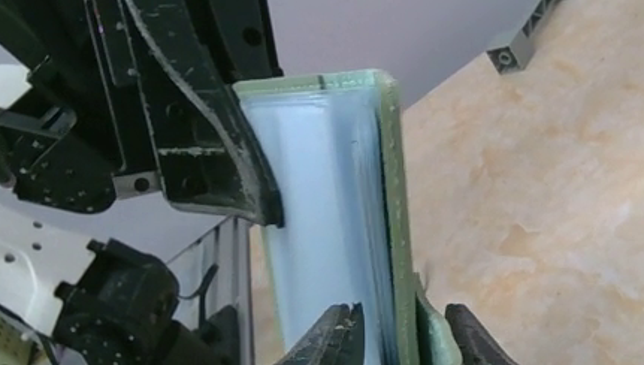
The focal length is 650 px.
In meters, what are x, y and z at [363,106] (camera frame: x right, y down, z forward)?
(0.012, -0.020, 0.176)

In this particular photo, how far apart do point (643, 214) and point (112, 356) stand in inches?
15.37

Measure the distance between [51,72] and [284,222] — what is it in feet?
0.589

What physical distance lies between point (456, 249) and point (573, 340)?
0.151 metres

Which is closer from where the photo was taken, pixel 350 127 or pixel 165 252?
pixel 350 127

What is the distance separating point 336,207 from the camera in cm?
18.9

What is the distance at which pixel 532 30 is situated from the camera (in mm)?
667

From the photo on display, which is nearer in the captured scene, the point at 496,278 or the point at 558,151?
the point at 496,278

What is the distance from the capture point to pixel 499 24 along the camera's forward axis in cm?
76.7

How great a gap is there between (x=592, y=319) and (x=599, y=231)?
0.074 metres

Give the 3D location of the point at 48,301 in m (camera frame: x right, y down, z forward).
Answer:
(-0.190, 0.085, 0.482)

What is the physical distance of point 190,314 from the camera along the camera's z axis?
71.1 cm

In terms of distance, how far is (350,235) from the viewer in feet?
0.614

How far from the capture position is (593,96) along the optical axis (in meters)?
0.524

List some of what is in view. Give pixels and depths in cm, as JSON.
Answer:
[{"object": "holder", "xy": [329, 196], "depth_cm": 19.1}]

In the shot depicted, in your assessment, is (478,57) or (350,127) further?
(478,57)

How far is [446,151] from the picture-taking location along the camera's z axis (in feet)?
2.035

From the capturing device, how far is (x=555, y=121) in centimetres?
53.5
